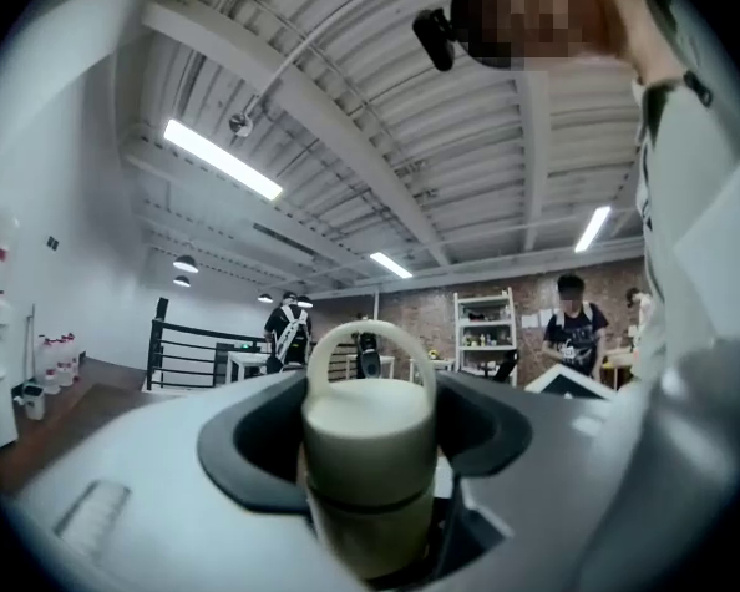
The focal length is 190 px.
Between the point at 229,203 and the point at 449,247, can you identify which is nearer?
the point at 229,203

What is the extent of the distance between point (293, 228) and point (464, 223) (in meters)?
2.688

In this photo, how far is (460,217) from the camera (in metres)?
2.494

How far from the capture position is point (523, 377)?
2676mm

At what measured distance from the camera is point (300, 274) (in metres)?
4.708

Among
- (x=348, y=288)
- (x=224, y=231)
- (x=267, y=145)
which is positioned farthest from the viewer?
(x=348, y=288)

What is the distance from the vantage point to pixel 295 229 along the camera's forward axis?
2769mm

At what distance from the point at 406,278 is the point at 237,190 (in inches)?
146.36

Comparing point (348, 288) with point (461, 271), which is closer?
point (461, 271)

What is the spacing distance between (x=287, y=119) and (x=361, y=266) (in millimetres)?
3096

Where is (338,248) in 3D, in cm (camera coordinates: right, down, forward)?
(-61.6, -92.1, 353.1)

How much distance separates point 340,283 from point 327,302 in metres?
0.699

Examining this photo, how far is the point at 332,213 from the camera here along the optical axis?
103.02 inches

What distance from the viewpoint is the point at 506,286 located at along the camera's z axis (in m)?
3.192

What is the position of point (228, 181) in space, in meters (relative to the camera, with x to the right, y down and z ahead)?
(-1.864, -1.498, 1.849)

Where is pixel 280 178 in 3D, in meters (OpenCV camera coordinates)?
(-1.082, -1.423, 1.904)

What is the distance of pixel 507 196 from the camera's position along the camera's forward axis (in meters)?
1.937

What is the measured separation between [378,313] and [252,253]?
3284 mm

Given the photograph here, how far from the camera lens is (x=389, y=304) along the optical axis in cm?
451.8

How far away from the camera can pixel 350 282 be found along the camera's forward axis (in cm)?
496.8

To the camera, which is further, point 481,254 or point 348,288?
point 348,288

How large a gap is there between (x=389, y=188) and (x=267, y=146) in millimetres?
1358

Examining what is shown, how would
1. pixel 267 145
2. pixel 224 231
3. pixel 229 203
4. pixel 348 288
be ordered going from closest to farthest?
pixel 267 145, pixel 229 203, pixel 224 231, pixel 348 288
